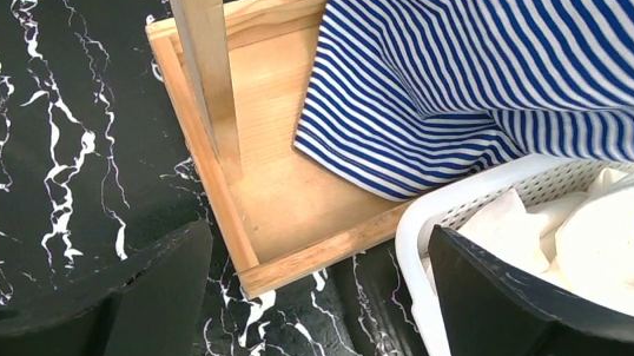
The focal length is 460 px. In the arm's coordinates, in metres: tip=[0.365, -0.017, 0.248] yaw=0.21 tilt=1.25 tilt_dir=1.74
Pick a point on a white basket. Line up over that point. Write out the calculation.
White basket: pixel (542, 178)
Where the gripper would land: (285, 310)
Offset right in the image ~ 0.181 m
Offset up in the image ~ 0.089 m
Image right, in the arm's axes = (cos(yaw), sin(yaw)) = (cos(0.21), sin(0.21)) = (0.978, 0.208)
Image up, in the arm's axes = (-sin(yaw), cos(yaw)) = (-0.208, 0.978)
Move = offset right * image right + offset up * image up = 0.181 * (0.978, 0.208) + 0.089 * (-0.208, 0.978) = (0.159, 0.125) m
Target = tip + move = (0.365, -0.017) + (0.159, 0.125) = (0.524, 0.108) m
Distance to move = sqrt(0.159**2 + 0.125**2) = 0.202 m
Lined up before moving (within 0.02 m)? 0.202 >= 0.02, so no
